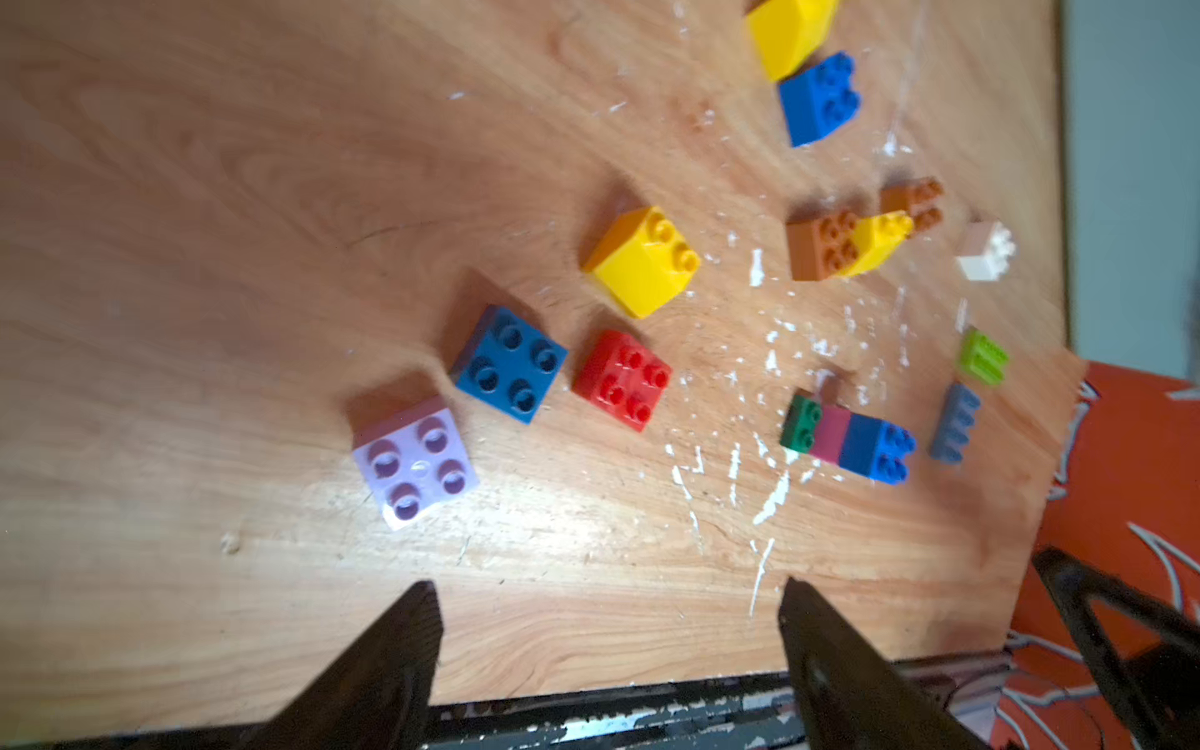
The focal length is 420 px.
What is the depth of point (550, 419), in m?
0.186
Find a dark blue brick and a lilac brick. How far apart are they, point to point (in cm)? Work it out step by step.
Dark blue brick: at (510, 364), depth ≈ 15.4 cm
Lilac brick: at (415, 465), depth ≈ 14.1 cm
Difference across the image ≈ 4.3 cm
Depth difference = 15.4 − 14.1 = 1.3 cm
Straight-line distance = √(difference across the image² + depth difference²) = √(4.3² + 1.3²) = 4.5 cm
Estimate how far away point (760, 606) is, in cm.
27.9
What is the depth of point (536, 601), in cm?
19.6
